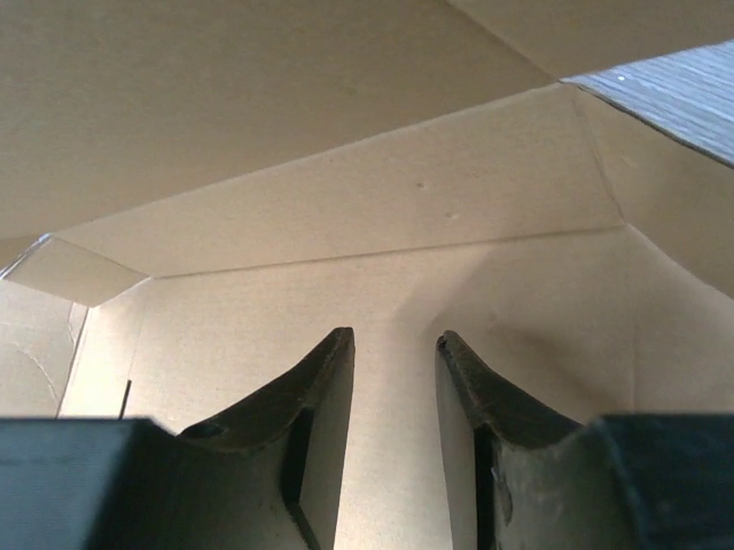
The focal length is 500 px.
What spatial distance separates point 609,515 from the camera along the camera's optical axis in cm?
3.3

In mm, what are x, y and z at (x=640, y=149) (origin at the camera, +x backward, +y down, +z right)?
(-117, -31, 67)

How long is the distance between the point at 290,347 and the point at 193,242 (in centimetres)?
6.4

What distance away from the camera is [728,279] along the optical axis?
129mm

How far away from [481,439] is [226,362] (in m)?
0.192

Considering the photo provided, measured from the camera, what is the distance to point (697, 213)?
0.439 ft

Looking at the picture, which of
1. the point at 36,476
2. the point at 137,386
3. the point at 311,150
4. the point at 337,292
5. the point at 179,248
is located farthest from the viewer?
the point at 137,386

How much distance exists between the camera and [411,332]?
0.187 meters

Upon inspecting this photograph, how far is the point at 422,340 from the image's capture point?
0.183 metres

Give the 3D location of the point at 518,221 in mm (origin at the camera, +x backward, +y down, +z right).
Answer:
(-158, -17, 49)

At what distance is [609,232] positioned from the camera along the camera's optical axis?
0.497 feet

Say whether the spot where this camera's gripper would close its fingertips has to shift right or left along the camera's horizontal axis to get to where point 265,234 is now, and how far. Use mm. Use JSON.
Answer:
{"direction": "left", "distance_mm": 48}

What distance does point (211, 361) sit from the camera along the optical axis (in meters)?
0.249

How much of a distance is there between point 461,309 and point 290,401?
0.323 ft

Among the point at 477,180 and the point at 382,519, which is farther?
the point at 382,519

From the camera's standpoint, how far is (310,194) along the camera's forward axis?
0.164 metres

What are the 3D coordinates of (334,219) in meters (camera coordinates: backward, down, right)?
(-0.179, -0.020, -0.011)

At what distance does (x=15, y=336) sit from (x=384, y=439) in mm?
278

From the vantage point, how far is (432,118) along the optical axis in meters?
0.117

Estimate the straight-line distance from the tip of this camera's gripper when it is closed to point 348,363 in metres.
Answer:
0.022

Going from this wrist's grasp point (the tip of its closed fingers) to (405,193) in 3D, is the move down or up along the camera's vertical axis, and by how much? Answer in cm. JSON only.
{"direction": "up", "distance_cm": 4.5}

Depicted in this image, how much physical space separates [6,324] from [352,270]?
257 millimetres

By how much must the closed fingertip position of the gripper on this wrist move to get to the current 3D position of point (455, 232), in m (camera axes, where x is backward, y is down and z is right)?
(-0.024, -0.035, 0.024)

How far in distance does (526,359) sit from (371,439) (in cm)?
6.6

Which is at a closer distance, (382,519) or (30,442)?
(30,442)

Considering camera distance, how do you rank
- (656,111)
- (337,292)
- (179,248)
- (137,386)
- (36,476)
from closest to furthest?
1. (36,476)
2. (656,111)
3. (337,292)
4. (179,248)
5. (137,386)

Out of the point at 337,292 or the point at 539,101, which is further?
the point at 337,292
